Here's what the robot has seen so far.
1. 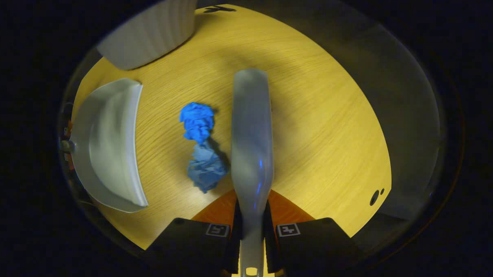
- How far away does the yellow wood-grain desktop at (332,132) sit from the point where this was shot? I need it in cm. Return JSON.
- {"answer_cm": 16.7}
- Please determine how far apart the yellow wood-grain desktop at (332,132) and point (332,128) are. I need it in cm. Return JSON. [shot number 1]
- {"answer_cm": 0.9}
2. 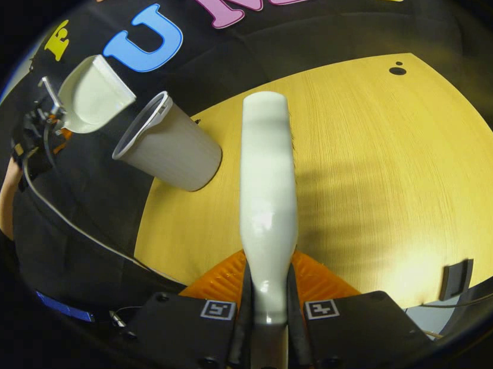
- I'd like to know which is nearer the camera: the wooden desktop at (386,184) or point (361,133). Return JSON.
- {"answer": "wooden desktop at (386,184)"}
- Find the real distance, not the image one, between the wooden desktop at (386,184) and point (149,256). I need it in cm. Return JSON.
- {"answer_cm": 69.2}
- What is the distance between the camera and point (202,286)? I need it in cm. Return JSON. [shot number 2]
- {"answer_cm": 9.2}
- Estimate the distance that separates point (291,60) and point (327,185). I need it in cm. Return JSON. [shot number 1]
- {"answer_cm": 23.5}
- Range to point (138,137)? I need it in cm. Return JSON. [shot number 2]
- {"answer_cm": 33.3}
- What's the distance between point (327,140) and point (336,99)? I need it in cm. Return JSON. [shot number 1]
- {"answer_cm": 8.6}
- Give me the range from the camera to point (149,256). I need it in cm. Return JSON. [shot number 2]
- {"answer_cm": 54.4}
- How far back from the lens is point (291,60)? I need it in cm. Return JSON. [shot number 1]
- {"answer_cm": 16.5}
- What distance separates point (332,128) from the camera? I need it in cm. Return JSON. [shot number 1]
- {"answer_cm": 16.6}
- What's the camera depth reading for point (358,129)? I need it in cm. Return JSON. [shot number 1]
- {"answer_cm": 17.5}
